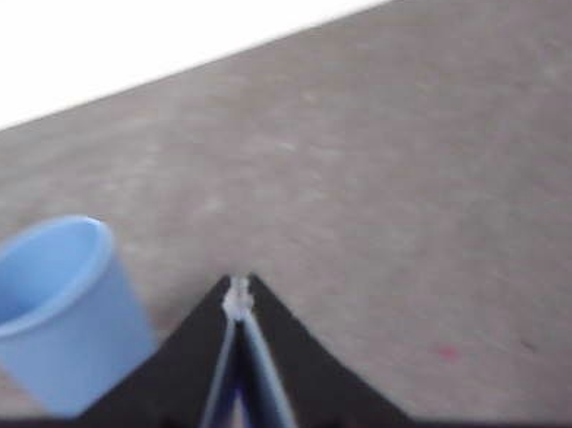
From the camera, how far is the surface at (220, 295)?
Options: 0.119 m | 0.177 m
0.119 m
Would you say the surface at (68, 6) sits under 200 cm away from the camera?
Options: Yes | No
Yes
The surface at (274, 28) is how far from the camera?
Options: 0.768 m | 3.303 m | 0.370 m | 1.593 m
0.768 m
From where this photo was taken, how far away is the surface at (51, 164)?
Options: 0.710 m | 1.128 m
0.710 m
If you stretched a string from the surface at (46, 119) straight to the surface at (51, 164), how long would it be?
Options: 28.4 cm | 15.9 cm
15.9 cm
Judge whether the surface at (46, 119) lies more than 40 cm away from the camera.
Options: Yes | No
Yes
